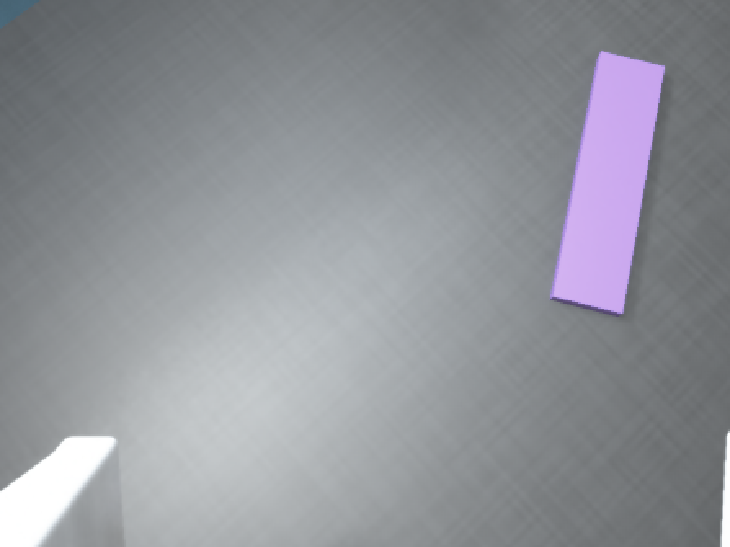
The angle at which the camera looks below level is 75 degrees.
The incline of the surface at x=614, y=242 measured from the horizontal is 0 degrees.
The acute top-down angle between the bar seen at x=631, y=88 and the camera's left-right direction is 76 degrees.
